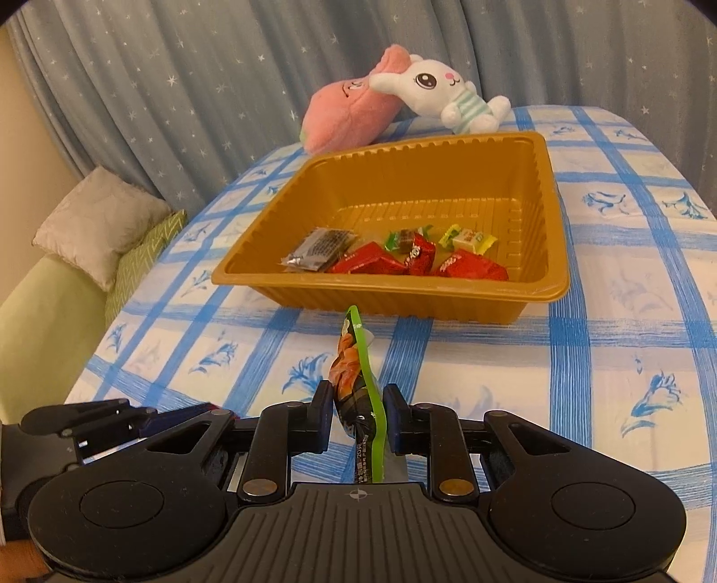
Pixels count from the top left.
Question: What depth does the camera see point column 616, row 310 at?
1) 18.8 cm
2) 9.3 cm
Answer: 1) 18.8 cm

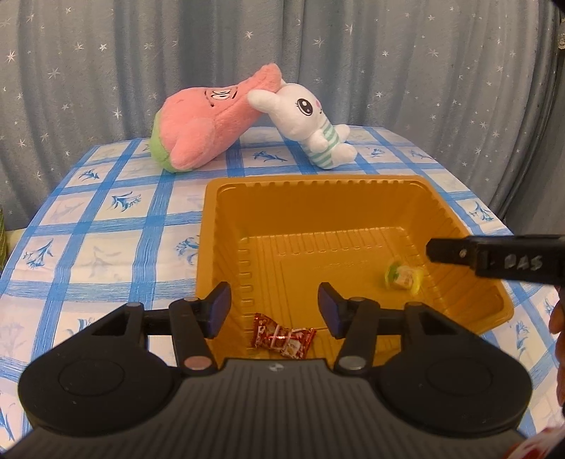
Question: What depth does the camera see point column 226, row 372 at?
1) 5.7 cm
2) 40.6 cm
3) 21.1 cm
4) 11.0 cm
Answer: 1) 5.7 cm

